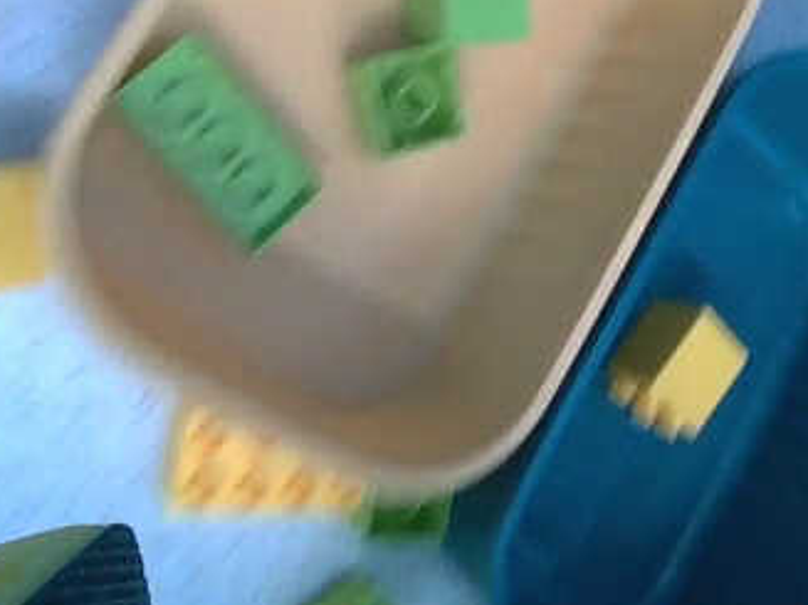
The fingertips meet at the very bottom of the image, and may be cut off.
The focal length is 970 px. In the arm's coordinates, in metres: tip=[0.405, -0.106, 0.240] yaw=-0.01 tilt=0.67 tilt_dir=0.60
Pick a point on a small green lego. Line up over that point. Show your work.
Small green lego: pixel (460, 3)
Spot straight below the gripper: (122, 300)
Error right in the picture ~ 0.112 m
Error up in the picture ~ 0.081 m
Picture right, in the arm's axes = (cos(yaw), sin(yaw)) = (cos(-0.01), sin(-0.01)) = (1.000, -0.010)
Picture up, in the arm's axes = (-sin(yaw), cos(yaw)) = (0.010, 1.000)
Move = error right * picture right + error up * picture up = 0.112 * (1.000, -0.010) + 0.081 * (0.010, 1.000) = (0.113, 0.080) m
Target = tip + move = (0.405, -0.106) + (0.113, 0.080) = (0.518, -0.026) m
Length of the move = sqrt(0.113**2 + 0.080**2) = 0.138 m
Lined up before moving (within 0.02 m)? 0.138 >= 0.02, so no
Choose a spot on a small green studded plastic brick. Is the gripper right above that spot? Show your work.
Small green studded plastic brick: pixel (186, 104)
Spot straight below the gripper: (122, 300)
Error right in the picture ~ 0.031 m
Error up in the picture ~ 0.048 m
Picture right, in the arm's axes = (cos(yaw), sin(yaw)) = (cos(-0.01), sin(-0.01)) = (1.000, -0.010)
Picture up, in the arm's axes = (-sin(yaw), cos(yaw)) = (0.010, 1.000)
Move = error right * picture right + error up * picture up = 0.031 * (1.000, -0.010) + 0.048 * (0.010, 1.000) = (0.031, 0.048) m
Target = tip + move = (0.405, -0.106) + (0.031, 0.048) = (0.436, -0.058) m
Length of the move = sqrt(0.031**2 + 0.048**2) = 0.057 m
Lined up (within 0.02 m)? 0.057 >= 0.02, so no
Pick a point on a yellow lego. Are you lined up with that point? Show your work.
Yellow lego: pixel (680, 361)
Spot straight below the gripper: (122, 300)
Error right in the picture ~ 0.206 m
Error up in the picture ~ -0.048 m
Picture right, in the arm's axes = (cos(yaw), sin(yaw)) = (cos(-0.01), sin(-0.01)) = (1.000, -0.010)
Picture up, in the arm's axes = (-sin(yaw), cos(yaw)) = (0.010, 1.000)
Move = error right * picture right + error up * picture up = 0.206 * (1.000, -0.010) + (-0.048) * (0.010, 1.000) = (0.206, -0.050) m
Target = tip + move = (0.405, -0.106) + (0.206, -0.050) = (0.611, -0.156) m
Length of the move = sqrt(0.206**2 + (-0.050)**2) = 0.212 m
Lined up (within 0.02 m)? 0.212 >= 0.02, so no
